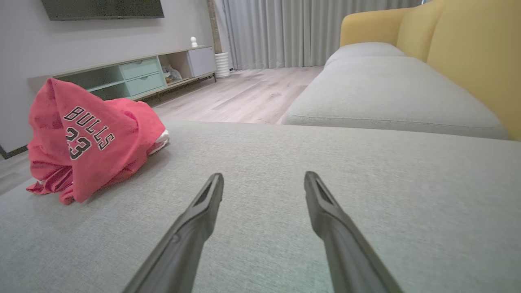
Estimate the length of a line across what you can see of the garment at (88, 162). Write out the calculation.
True size ≈ 14.4 cm
Edge pixels: (78, 201), (105, 101)
Size in the image = √((105 − 78)² + (201 − 101)²) = 104 px
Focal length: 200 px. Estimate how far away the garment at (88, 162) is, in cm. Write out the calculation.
Distance from the camera = focal length × true size ÷ size in the image = 200 × 14.4 ÷ 104 = 27.7 cm
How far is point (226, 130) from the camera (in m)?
0.434
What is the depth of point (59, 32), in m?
1.596
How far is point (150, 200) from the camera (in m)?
0.259
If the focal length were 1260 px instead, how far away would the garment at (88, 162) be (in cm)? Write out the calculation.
Distance from the camera = focal length × true size ÷ size in the image = 1260 × 14.4 ÷ 104 = 174.5 cm
